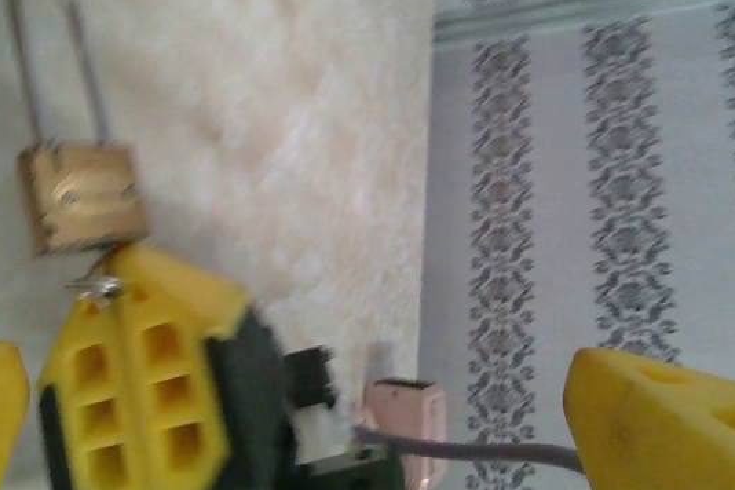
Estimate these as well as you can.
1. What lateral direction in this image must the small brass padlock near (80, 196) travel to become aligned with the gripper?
right
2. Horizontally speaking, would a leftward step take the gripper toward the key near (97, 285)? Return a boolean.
true
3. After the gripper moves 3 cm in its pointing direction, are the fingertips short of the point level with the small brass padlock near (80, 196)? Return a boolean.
true
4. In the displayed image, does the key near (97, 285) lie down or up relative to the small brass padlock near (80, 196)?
down
